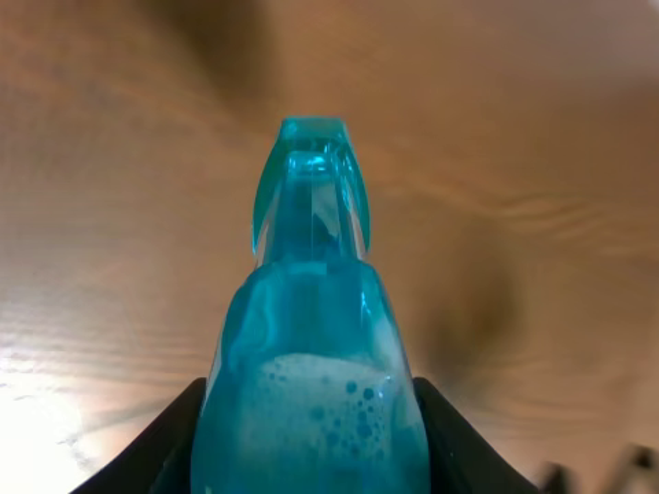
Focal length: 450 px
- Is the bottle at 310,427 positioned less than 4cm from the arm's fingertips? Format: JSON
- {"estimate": true}
